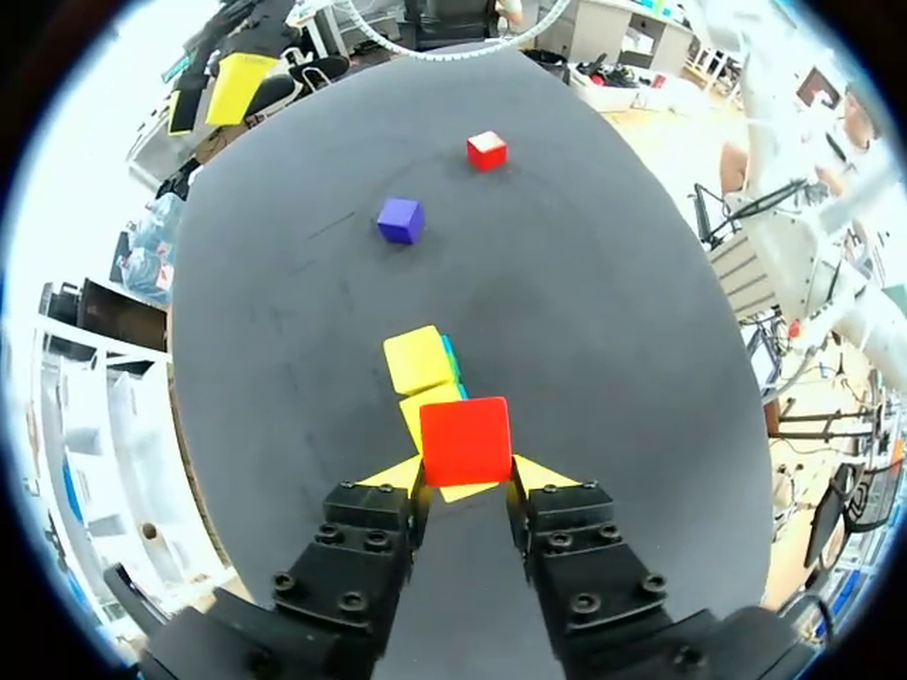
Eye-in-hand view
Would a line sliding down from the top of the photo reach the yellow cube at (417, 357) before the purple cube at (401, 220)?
No
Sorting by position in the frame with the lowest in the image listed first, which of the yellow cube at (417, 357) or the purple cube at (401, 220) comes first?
The yellow cube
